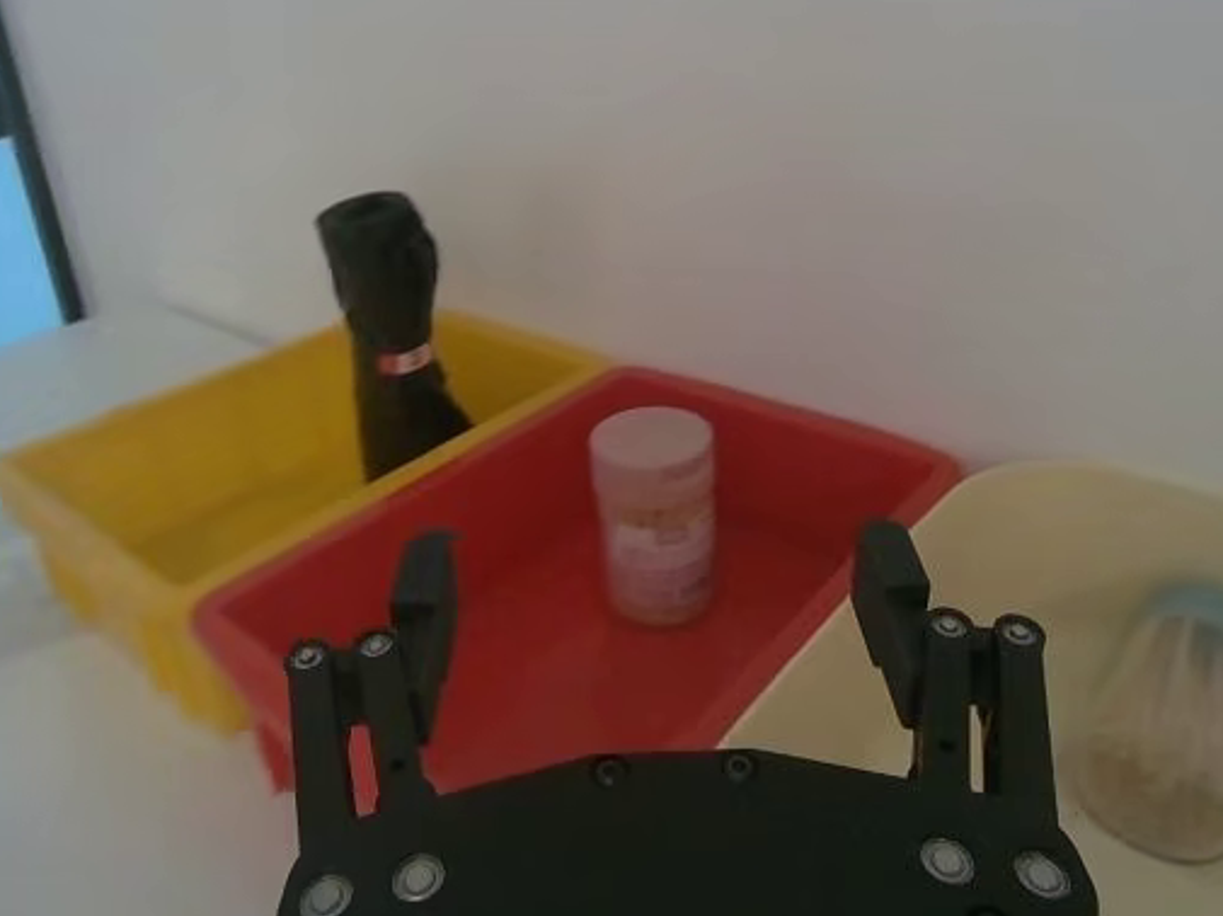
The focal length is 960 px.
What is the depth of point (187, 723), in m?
0.36
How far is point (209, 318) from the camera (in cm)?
75.9
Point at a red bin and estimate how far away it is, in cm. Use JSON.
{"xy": [807, 468], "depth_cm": 41.5}
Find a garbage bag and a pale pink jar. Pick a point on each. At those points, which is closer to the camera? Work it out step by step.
Garbage bag: at (388, 330), depth ≈ 43.7 cm
Pale pink jar: at (655, 519), depth ≈ 37.0 cm
Depths: 37.0 < 43.7
Closer to the camera: pale pink jar
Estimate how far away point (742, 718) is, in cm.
25.2
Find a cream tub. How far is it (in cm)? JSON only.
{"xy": [1049, 505], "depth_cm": 35.7}
